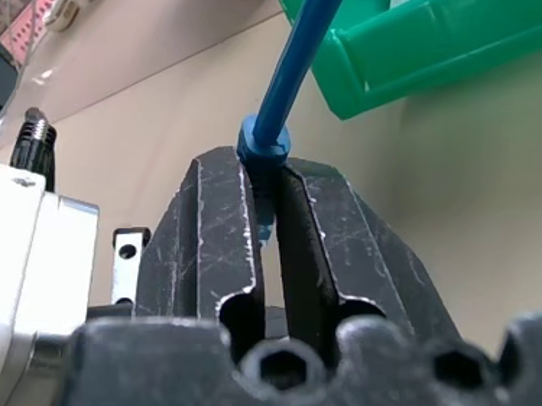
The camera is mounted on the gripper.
Question: Depth-wise, the point at column 255, row 161 or the point at column 48, row 68: which comes first?
Answer: The point at column 255, row 161

Question: Is the point at column 49, row 74 more than 1000 millimeters from where the picture was taken? Yes or no?
Answer: No

Question: How far into the scene is the point at column 203, row 162, counting from the camera?
Answer: 91 millimeters

Question: What is the distance between the point at column 479, row 279 and the point at column 48, row 68, measured point to point?
Answer: 549 millimeters

Question: Given the point at column 337, row 389 and the point at column 28, row 359, return the one farther from the camera.
Answer: The point at column 28, row 359

